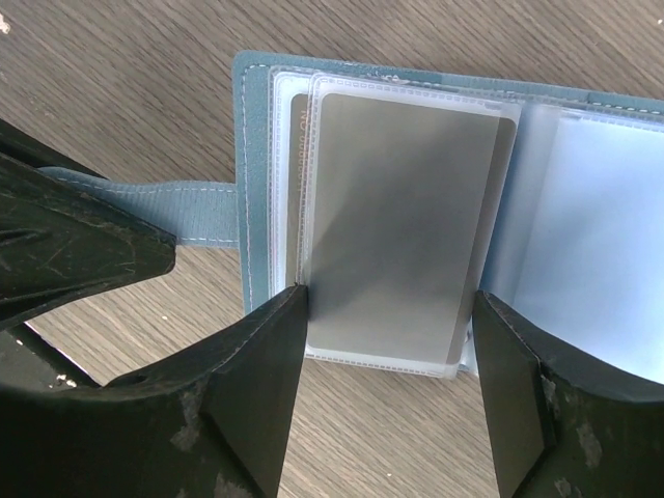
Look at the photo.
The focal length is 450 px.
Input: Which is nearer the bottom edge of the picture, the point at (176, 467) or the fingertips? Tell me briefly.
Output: The point at (176, 467) is closer to the bottom edge than the fingertips.
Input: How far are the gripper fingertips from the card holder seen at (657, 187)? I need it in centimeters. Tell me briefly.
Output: Measured at the fingertips, my distance to the card holder seen at (657, 187) is 9 cm.
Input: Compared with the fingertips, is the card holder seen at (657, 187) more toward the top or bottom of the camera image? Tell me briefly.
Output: The card holder seen at (657, 187) is nearer the top of the camera image than the fingertips.
